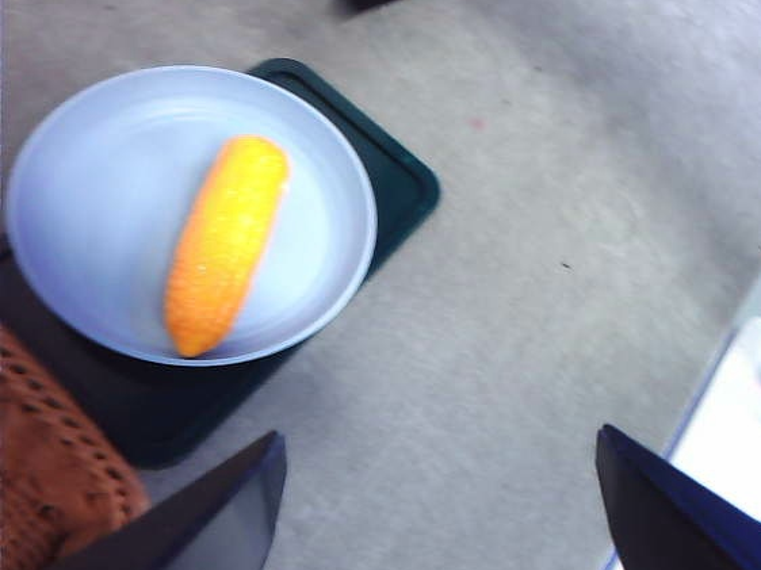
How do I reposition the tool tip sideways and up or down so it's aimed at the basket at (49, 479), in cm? Left by 18.7 centimetres; down by 11.2 centimetres.
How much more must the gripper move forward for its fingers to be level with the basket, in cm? 13.7 centimetres.
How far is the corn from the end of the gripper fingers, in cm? 26.8 centimetres.
